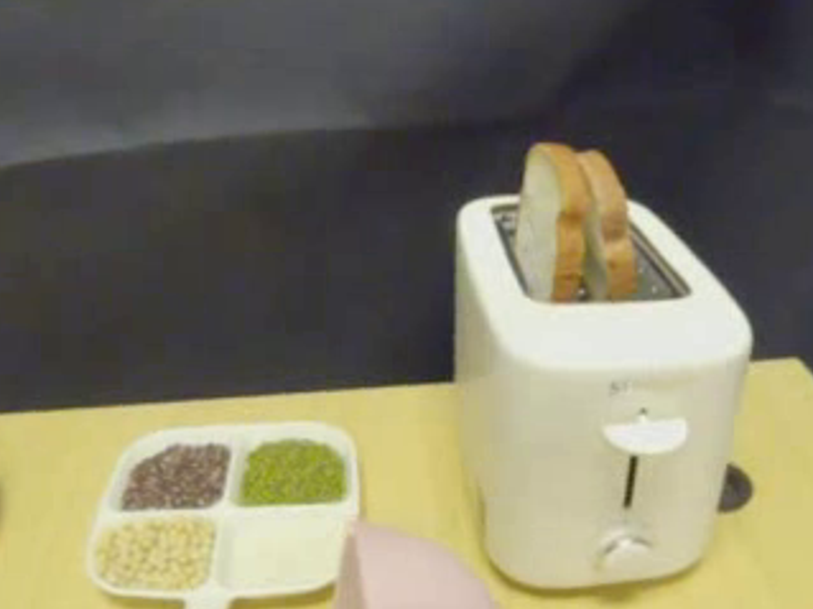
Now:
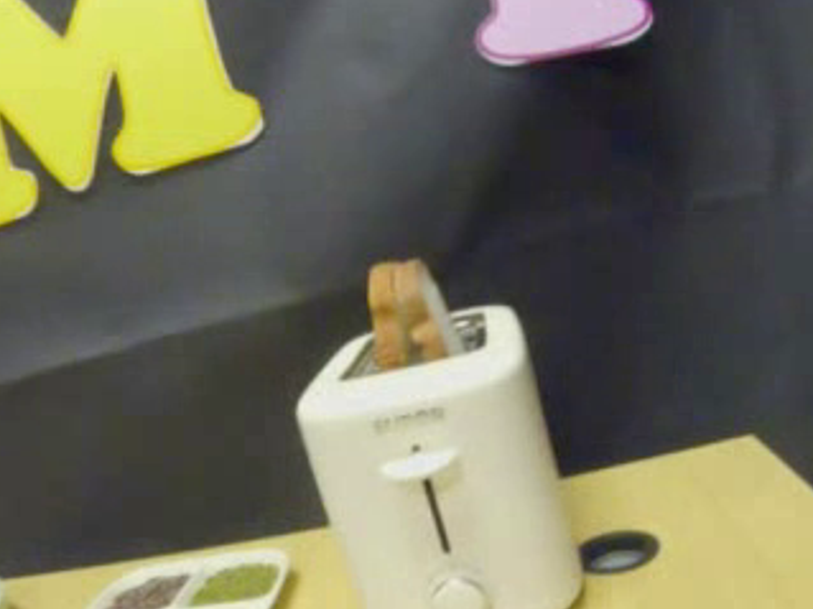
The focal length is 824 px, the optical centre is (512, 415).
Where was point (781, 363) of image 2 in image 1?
[809, 265]
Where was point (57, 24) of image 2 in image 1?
out of view
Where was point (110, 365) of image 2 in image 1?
[108, 177]
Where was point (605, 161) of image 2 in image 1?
[716, 50]
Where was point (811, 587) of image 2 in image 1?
out of view
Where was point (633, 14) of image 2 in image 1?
out of view
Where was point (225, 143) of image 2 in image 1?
out of view
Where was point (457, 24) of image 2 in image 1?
out of view
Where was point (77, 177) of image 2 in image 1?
out of view
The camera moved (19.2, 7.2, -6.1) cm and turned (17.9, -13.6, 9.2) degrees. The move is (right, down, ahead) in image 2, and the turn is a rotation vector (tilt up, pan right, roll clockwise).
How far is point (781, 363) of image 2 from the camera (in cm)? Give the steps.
In image 1: (809, 265)
Lens distortion: too large to triangulate
Estimated depth ≈ 74.5 cm
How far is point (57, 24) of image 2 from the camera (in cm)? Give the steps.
In image 1: out of view, so can't triangulate
Estimated depth ≈ 61.6 cm
